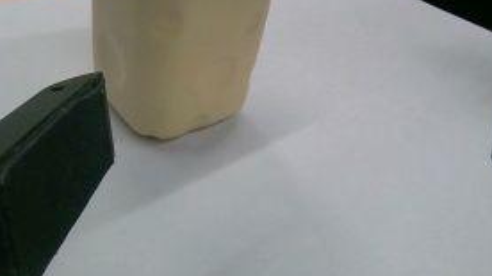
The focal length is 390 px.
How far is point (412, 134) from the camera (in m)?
0.304
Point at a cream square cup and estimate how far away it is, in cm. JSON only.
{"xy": [179, 18], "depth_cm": 18.8}
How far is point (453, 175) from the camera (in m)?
0.272
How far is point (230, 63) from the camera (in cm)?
22.9
